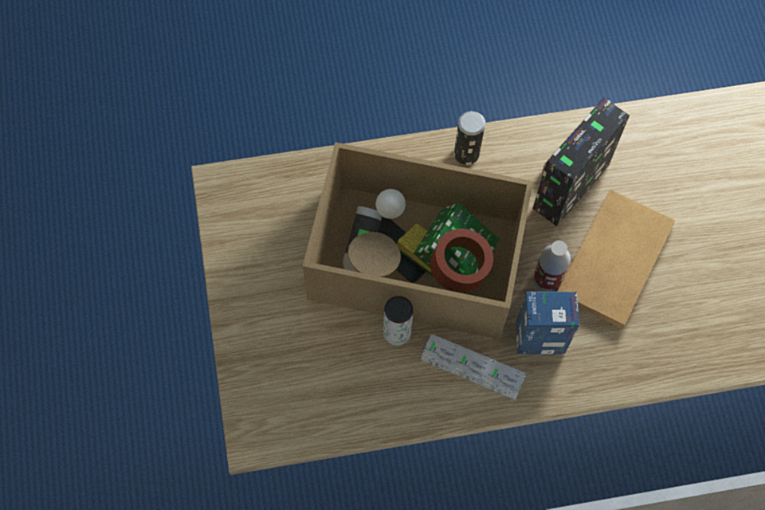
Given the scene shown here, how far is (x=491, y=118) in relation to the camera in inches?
129.04

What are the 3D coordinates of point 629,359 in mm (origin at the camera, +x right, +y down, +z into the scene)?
(470, 200, 2220)

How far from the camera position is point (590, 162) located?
2.169 m

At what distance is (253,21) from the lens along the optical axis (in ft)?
11.134

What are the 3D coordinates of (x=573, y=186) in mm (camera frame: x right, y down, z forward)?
(357, -129, 2179)

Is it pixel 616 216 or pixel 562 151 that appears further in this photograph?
pixel 616 216

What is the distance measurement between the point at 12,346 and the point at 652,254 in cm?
166.2

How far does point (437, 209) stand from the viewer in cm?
233.6

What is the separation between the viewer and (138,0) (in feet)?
11.213

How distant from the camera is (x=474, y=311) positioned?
6.973 ft

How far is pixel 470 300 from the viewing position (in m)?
2.083

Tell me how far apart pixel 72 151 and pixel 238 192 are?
1.052 meters

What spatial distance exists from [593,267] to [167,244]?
1.299 m

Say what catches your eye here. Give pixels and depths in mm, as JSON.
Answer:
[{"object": "ball", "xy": [390, 203], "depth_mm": 2204}, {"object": "can", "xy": [469, 138], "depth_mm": 2271}]

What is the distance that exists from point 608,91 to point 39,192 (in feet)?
5.289

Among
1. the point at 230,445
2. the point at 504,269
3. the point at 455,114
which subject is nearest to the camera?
the point at 230,445

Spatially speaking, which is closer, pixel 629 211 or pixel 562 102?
pixel 629 211

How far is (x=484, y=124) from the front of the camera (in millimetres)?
2265
